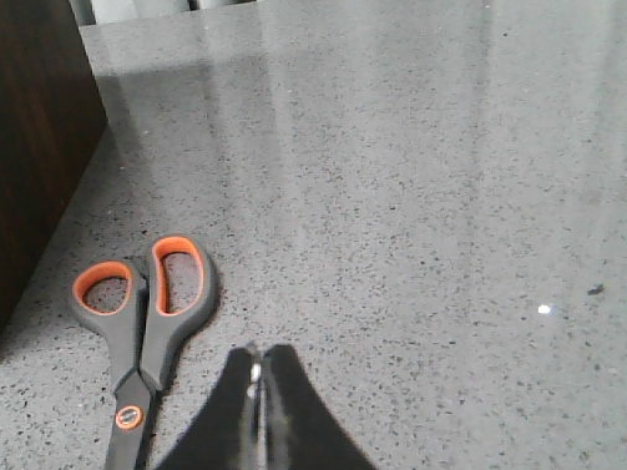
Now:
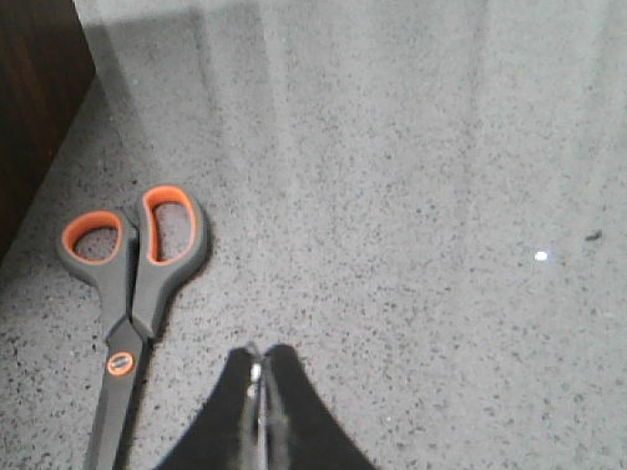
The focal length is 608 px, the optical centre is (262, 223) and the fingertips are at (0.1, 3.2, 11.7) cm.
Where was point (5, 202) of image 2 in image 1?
[18, 252]
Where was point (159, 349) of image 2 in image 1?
[167, 403]
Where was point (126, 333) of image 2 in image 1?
[135, 385]
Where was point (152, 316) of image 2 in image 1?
[160, 368]
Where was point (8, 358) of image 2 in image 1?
[17, 410]
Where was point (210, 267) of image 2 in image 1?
[217, 318]
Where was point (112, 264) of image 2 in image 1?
[122, 315]
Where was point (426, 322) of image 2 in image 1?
[432, 376]
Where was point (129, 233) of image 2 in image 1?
[138, 283]
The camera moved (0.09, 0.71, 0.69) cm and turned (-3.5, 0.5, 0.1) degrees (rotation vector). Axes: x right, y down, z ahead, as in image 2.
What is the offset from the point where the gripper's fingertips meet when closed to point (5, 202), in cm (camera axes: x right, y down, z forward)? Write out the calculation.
Match in image 1: (18, 252)
Lens distortion: small
With the camera's turn undone = (18, 252) rotated by (3.5, -0.5, -0.1) degrees = (12, 215)
Parallax in y = 215 - 202 = 13 px
Pixels from centre = 215 - 223 = -8 px
Depth = (focal length * move down - pixels from centre * move ahead) / parallax = (608 * 0.71 - (-8) * 0.69) / 13 = (431.68 - (-5.52)) / 13 = 437.2 / 13 = 33.6 cm
Right of the camera = (x - centre x) * depth / focal length = (5 - 262) * 33.6 / 608 = -14.2 cm
Down from the camera = (y - centre y) * depth / focal length = (202 - 223) * 33.6 / 608 = -1.2 cm
Offset = (right, down, depth) - fingertips = (-14.2, -1.2, 33.6) - (0.1, 3.2, 11.7) = (-14.3, -4.4, 21.9) cm
Between the fingers? no
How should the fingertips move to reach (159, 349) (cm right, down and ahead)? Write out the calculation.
Match in image 1: (167, 403)
Lens distortion: small, but the shift is too small to rely on once the turn is undone
Depth by eye ≈ 26.4 cm
Right of the camera = (x - centre x) * depth / focal length = (159 - 262) * 26.4 / 608 = -4.5 cm
Down from the camera = (y - centre y) * depth / focal length = (349 - 223) * 26.4 / 608 = 5.5 cm
Offset = (right, down, depth) - fingertips = (-4.5, 5.5, 26.4) - (0.1, 3.2, 11.7) = (-4.6, 2.3, 14.7) cm
Between the fingers? no
